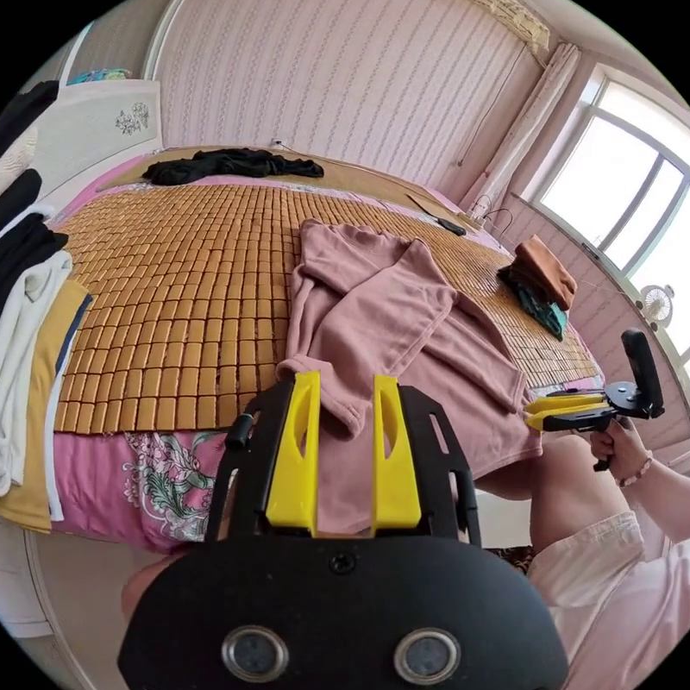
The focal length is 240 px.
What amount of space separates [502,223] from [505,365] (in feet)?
6.268

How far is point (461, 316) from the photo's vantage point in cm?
46.9

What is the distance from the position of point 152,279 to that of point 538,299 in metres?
1.004

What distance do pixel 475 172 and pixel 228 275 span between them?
7.411ft

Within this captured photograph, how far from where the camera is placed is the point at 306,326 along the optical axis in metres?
0.320

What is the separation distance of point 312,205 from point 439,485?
77.8 cm

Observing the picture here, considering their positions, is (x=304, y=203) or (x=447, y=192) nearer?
(x=304, y=203)

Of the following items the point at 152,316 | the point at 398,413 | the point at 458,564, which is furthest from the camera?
the point at 152,316

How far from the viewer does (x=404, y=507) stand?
5.8 cm

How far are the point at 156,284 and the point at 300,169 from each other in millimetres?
884

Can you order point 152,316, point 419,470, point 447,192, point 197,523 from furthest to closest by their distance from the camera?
1. point 447,192
2. point 152,316
3. point 197,523
4. point 419,470

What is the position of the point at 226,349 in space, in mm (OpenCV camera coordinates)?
(-142, 3, 272)

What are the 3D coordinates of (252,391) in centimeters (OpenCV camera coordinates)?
(-10.0, 4.8, 24.7)

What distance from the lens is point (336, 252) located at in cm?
46.1

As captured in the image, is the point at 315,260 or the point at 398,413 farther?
the point at 315,260

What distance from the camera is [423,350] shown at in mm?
364

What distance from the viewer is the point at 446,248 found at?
76.6cm

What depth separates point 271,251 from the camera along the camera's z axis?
43.8 cm

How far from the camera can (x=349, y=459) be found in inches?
9.23

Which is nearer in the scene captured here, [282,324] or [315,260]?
[282,324]

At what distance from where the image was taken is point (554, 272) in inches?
25.45

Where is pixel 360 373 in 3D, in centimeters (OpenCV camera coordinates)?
(1.8, 3.4, 28.5)

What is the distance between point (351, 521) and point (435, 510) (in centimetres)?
19.6
